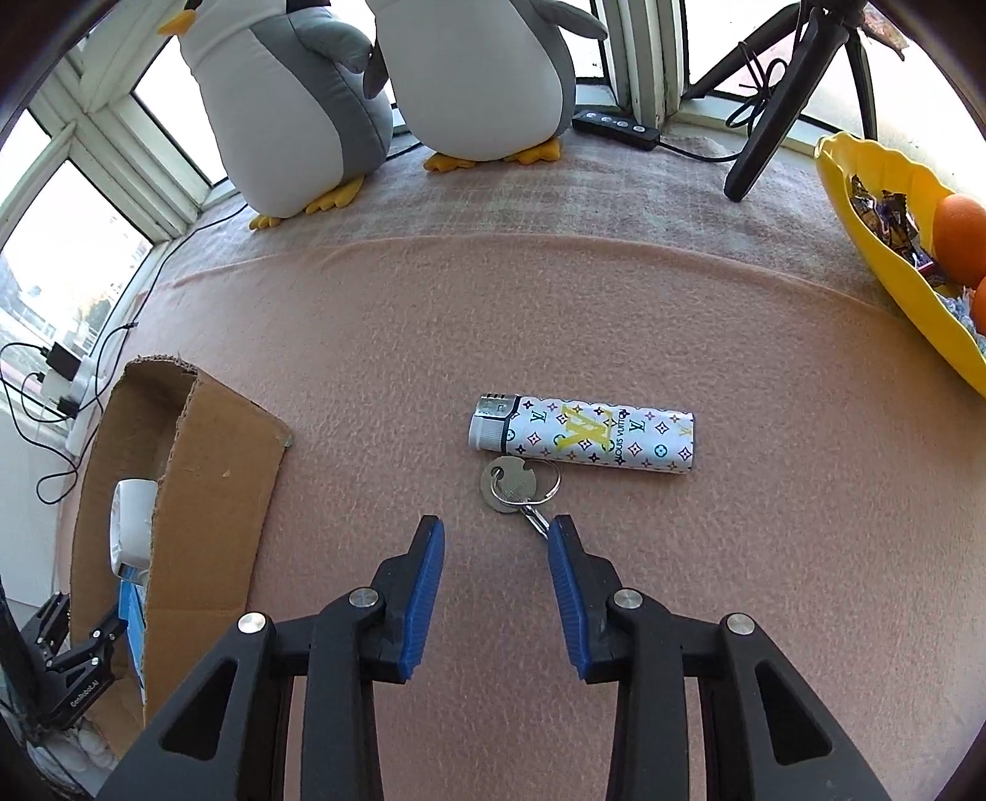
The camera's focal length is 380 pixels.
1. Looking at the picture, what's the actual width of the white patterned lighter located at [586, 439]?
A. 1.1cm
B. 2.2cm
B. 2.2cm
